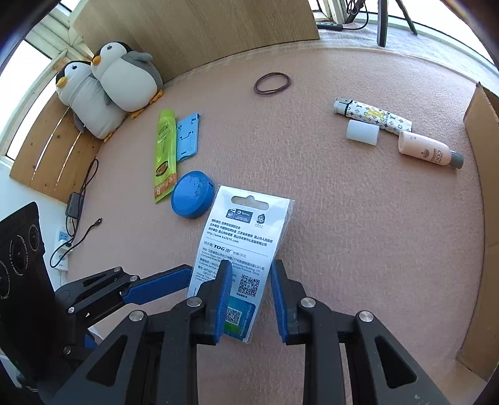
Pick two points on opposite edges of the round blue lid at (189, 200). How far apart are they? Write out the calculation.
Actual span ≈ 4.8 cm
Edges: (182, 216), (203, 173)
Apparent span = √((203 - 182)² + (216 - 173)²) = 48 px
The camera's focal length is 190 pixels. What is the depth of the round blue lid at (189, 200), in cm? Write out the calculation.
Depth = focal length × actual span / apparent span = 190 × 4.8 / 48 = 19.0 cm
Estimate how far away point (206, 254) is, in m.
0.138
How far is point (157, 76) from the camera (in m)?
0.319
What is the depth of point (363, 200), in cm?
13.2
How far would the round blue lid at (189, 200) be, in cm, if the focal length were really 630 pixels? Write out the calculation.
Depth = focal length × actual span / apparent span = 630 × 4.8 / 48 = 63.0 cm
